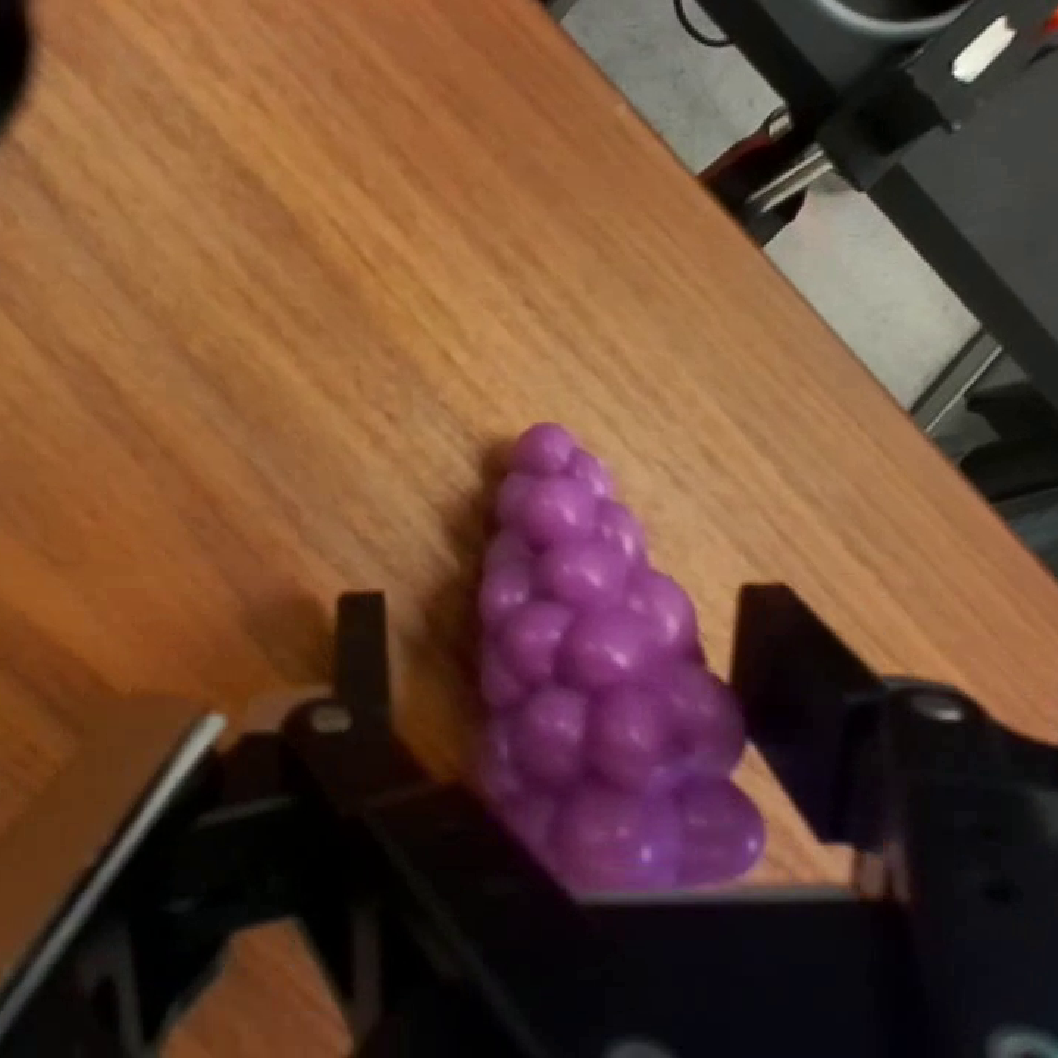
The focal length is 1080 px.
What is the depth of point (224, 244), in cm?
18.0
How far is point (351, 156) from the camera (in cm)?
18.6
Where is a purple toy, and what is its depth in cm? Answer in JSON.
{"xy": [614, 714], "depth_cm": 15.0}
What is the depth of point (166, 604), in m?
0.17
